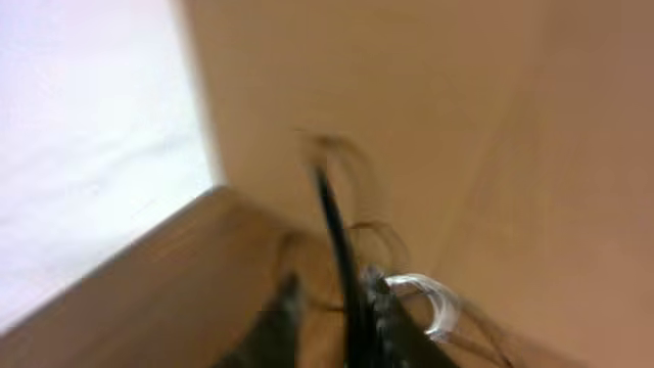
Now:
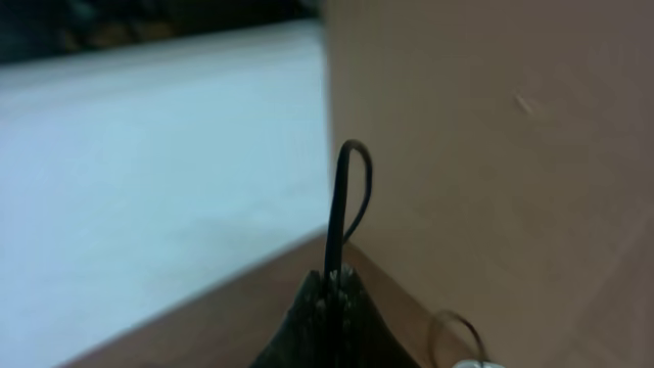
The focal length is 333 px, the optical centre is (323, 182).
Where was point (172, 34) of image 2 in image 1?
out of view
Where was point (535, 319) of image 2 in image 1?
[442, 217]
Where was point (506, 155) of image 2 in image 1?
[399, 50]
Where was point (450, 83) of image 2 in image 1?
out of view
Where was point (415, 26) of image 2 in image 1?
out of view
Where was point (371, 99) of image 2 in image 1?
[249, 18]
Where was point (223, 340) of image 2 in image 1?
[112, 336]
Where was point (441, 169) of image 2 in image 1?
[337, 83]
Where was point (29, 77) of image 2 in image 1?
out of view
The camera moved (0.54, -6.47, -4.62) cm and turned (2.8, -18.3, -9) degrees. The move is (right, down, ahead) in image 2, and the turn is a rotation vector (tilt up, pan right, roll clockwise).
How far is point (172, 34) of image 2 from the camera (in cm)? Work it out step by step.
Same point in image 1: out of view, so can't triangulate
Depth by eye ≈ 43.1 cm
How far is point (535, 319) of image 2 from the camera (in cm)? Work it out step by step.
Same point in image 1: (442, 217)
Lens distortion: small
With the camera's turn undone = (442, 217) rotated by (-2.8, 18.3, 9) degrees = (574, 273)
Shift in y = 273 - 319 = -46 px
Pixels from centre = 273 - 182 = 91 px
Depth = (focal length · move down - pixels from centre · move ahead) / shift = (333 · (-6.47) - 91 · (-4.62)) / (-46) = (-2154.51 - (-420.42)) / (-46) = -1734.09 / (-46) = 37.7 cm
